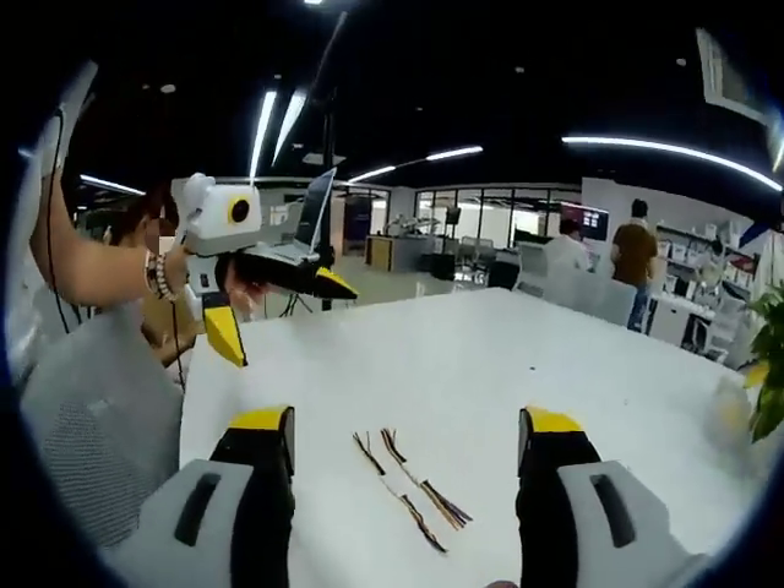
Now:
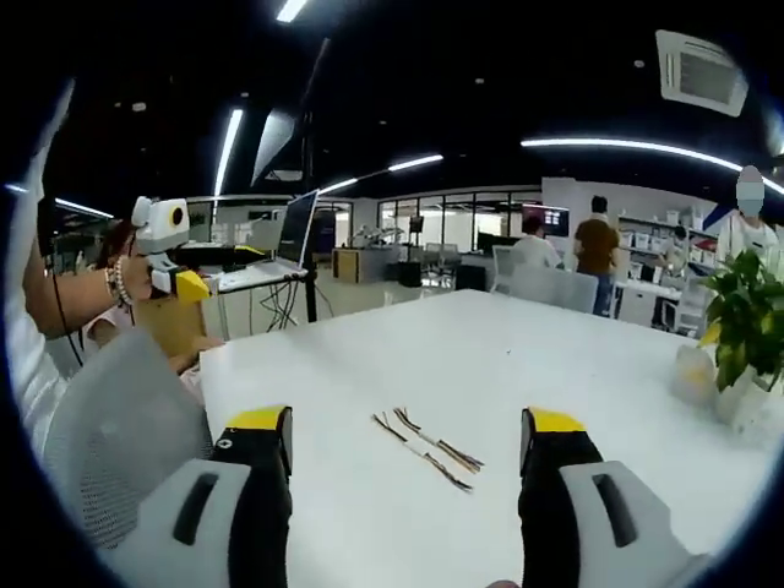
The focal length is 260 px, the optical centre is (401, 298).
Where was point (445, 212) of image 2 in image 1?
[483, 206]
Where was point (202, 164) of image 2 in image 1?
[237, 145]
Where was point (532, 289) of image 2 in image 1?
[566, 294]
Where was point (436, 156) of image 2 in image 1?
[475, 147]
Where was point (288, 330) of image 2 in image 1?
[298, 318]
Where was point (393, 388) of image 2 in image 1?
[388, 399]
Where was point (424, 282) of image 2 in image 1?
[457, 276]
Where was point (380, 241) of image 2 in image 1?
[415, 231]
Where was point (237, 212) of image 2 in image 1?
[272, 194]
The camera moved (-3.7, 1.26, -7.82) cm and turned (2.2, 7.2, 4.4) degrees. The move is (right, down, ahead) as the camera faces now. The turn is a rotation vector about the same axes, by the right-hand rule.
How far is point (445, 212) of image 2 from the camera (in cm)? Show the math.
Match in image 1: (483, 206)
Lens distortion: too large to triangulate
Depth ≈ 587.4 cm
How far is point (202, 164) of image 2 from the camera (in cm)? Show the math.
Match in image 1: (237, 145)
Lens distortion: too large to triangulate
Depth ≈ 335.6 cm
